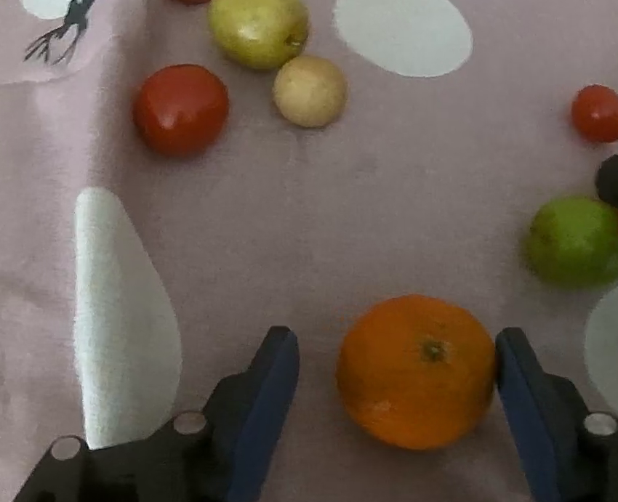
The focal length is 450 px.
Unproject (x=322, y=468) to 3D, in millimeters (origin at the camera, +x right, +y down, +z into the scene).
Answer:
(1, 61, 115)

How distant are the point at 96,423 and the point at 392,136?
13.8 cm

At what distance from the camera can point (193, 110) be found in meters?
0.13

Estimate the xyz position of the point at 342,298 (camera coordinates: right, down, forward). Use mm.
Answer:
(10, 15, 138)

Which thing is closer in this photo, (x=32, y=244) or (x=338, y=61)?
(x=32, y=244)

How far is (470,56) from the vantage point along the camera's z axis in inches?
7.28

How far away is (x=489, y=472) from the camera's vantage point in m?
0.11

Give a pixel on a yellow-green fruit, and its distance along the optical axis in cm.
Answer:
[259, 22], 14.0 cm

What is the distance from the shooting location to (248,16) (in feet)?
0.46

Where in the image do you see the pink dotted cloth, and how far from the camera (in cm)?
[402, 199], 15.3 cm

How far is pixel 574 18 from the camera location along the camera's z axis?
0.20m

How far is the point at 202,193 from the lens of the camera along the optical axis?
0.14 metres

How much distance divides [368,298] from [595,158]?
0.13 m

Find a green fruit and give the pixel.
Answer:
(576, 243)

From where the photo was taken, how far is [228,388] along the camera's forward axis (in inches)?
3.71

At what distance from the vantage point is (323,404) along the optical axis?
0.12 meters

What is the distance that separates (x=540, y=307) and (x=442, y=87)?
10.1 centimetres

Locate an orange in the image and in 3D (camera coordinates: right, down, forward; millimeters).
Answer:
(415, 371), at (23, 28, 97)

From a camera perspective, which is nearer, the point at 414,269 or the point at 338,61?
the point at 414,269

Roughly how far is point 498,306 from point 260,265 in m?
0.08

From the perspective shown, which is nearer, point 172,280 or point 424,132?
point 172,280
